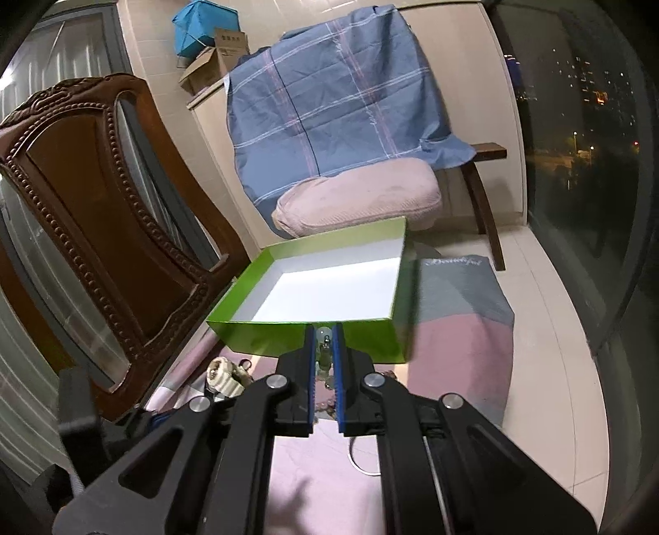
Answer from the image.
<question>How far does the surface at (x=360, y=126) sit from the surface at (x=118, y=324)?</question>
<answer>Around 102.3 centimetres, point to point.</answer>
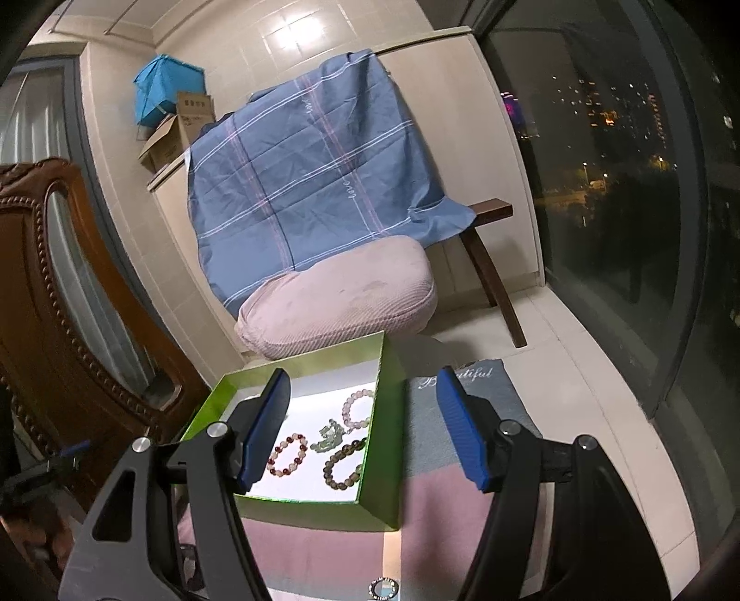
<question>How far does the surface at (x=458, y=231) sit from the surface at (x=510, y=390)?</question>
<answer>Around 57.7 centimetres, point to point.</answer>
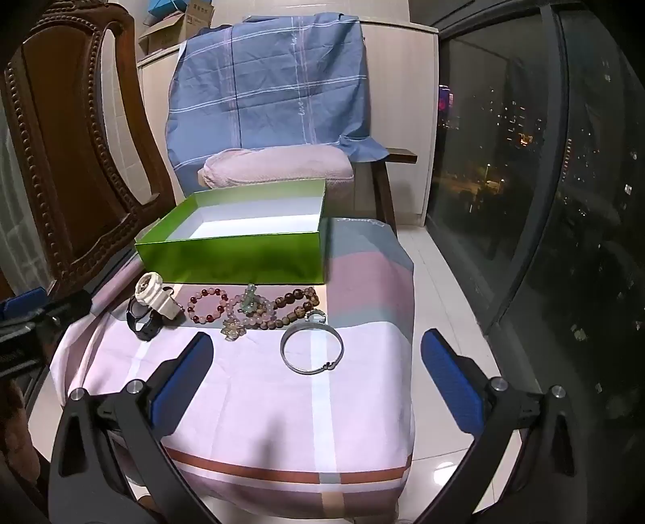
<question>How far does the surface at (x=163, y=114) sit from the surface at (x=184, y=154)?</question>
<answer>Around 42.9 centimetres, point to point.</answer>
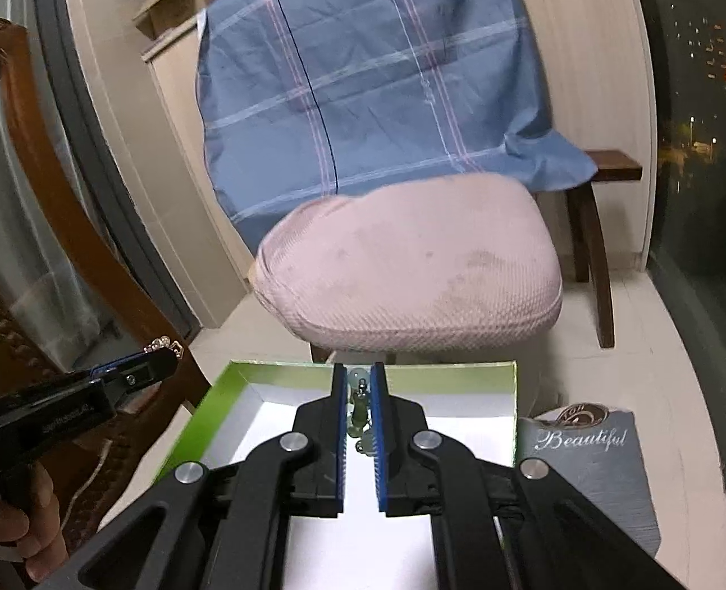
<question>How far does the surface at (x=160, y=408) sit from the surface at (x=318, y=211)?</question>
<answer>Around 39.9 centimetres, point to point.</answer>
